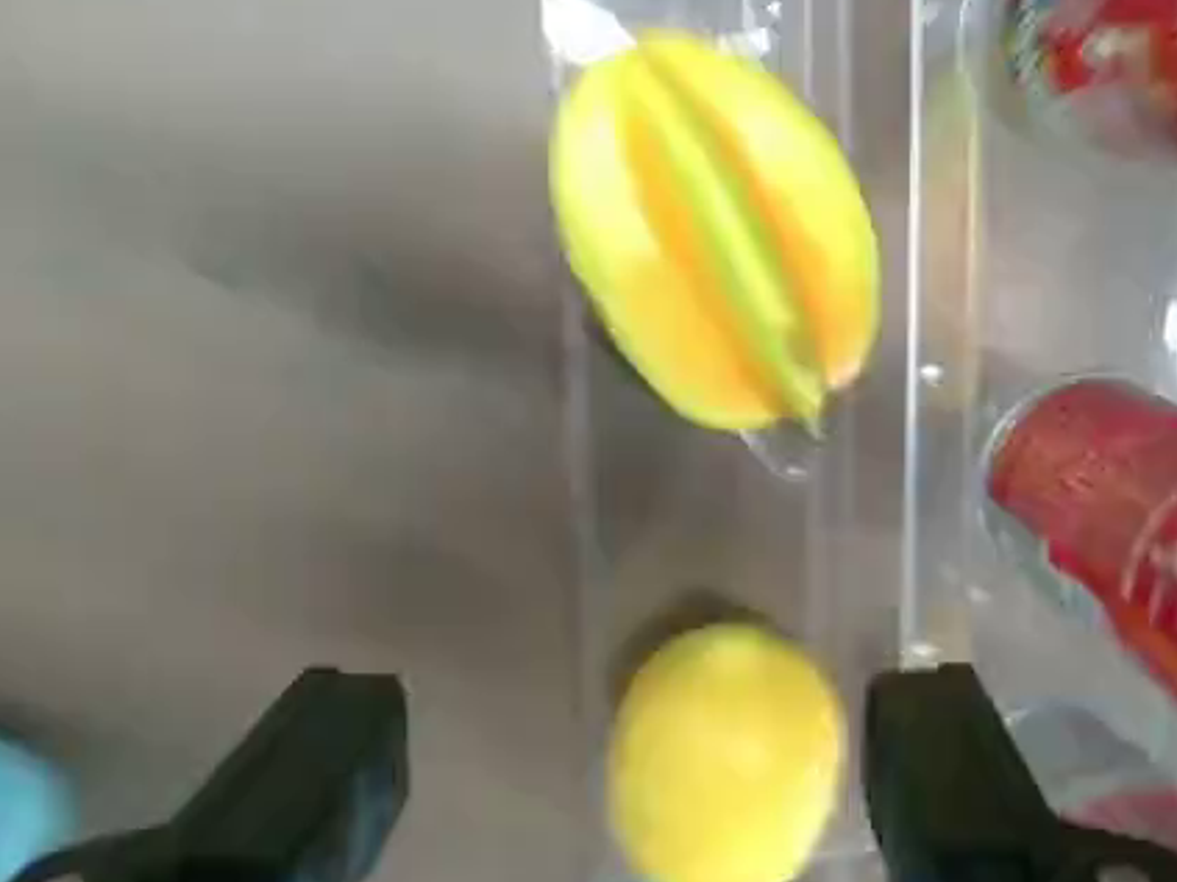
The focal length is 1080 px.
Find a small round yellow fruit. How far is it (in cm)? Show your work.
Position in the image: (727, 769)
Opposite edges: (615, 713), (829, 820)
Size in pixels = sqrt((829 - 615)^2 + (820 - 713)^2) = 239 px
True size ≈ 6.8 cm
Depth = focal length * true size / size in pixels = 1080 * 6.8 / 239 = 30.7 cm
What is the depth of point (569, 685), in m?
0.33
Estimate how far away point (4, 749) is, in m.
0.28
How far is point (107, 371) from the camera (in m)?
0.28
